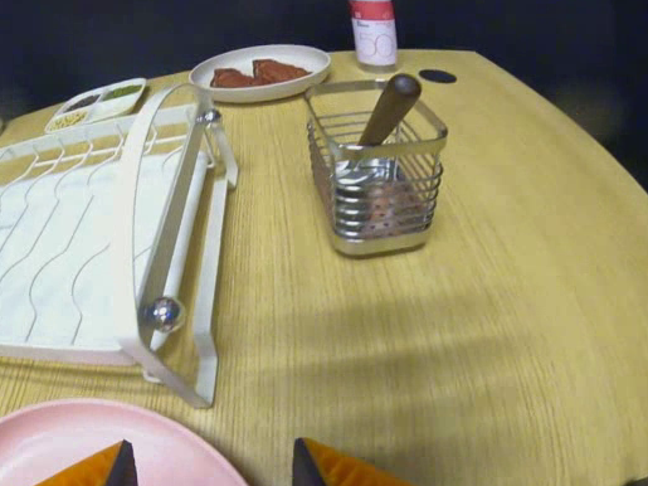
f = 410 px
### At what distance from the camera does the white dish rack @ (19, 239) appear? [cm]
29.8cm

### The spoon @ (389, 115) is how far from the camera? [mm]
169mm

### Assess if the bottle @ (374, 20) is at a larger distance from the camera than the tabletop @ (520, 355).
Yes

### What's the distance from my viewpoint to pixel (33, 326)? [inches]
9.3in

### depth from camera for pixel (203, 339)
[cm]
22.5cm

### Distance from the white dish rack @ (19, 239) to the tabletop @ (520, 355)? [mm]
409mm

